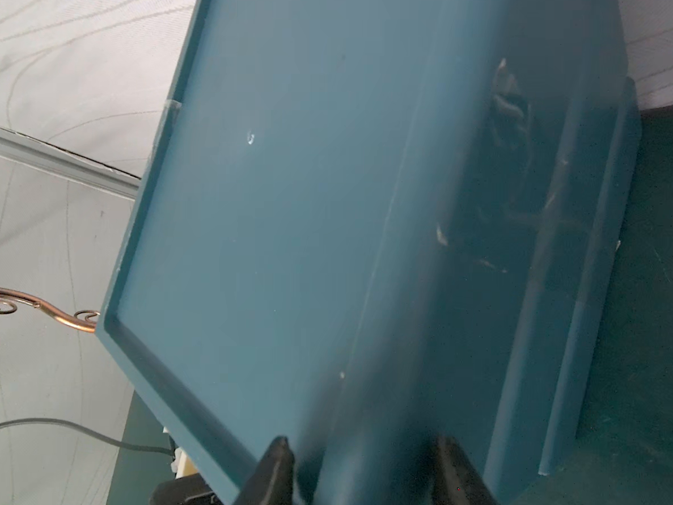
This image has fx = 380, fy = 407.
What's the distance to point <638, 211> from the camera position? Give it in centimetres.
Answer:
roughly 24.8 cm
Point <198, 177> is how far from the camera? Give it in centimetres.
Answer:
roughly 17.7 cm
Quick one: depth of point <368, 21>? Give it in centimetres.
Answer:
roughly 12.1 cm
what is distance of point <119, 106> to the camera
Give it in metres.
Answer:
roughly 0.430 m
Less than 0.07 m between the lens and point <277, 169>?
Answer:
nope
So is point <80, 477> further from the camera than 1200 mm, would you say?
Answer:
nope
